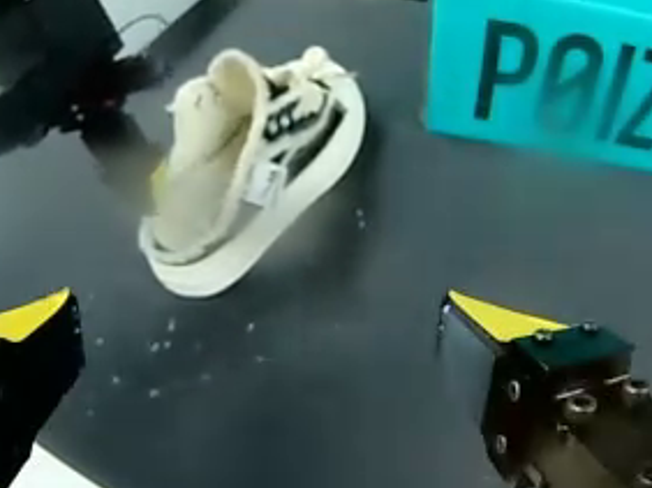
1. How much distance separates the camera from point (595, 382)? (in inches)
3.1 in.
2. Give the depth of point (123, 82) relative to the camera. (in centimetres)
26.0 cm.
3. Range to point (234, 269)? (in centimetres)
35.4 cm.
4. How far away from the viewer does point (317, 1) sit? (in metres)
0.648 m.
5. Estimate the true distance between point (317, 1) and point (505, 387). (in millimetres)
676 mm.
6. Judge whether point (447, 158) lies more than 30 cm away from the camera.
Yes.
